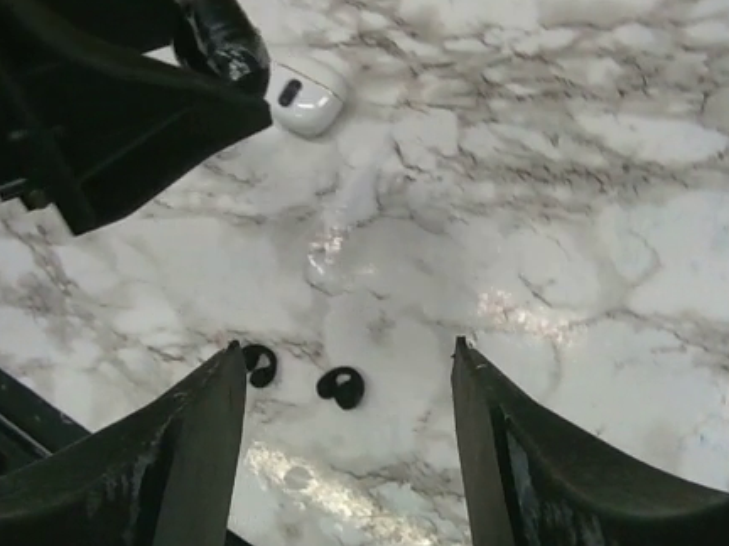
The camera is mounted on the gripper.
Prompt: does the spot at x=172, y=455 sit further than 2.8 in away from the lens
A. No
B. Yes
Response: B

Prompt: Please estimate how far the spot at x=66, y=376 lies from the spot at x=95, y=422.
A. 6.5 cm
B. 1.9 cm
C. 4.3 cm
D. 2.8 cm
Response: C

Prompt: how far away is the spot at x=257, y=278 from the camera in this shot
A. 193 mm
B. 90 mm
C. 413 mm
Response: C

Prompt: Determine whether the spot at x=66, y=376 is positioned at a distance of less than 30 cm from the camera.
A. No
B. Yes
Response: A

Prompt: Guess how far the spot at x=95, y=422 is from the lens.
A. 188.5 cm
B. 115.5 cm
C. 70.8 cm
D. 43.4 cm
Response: D

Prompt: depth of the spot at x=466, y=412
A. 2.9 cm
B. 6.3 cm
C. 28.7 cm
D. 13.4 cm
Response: D

